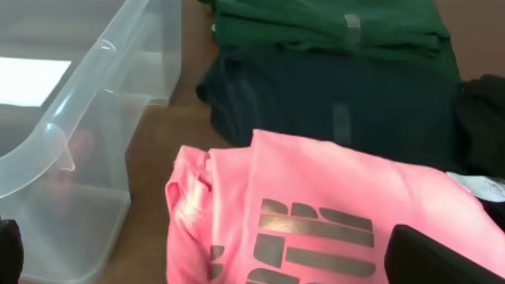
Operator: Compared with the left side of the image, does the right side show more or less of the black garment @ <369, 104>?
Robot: More
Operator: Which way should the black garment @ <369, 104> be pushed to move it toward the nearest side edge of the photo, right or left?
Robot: Right
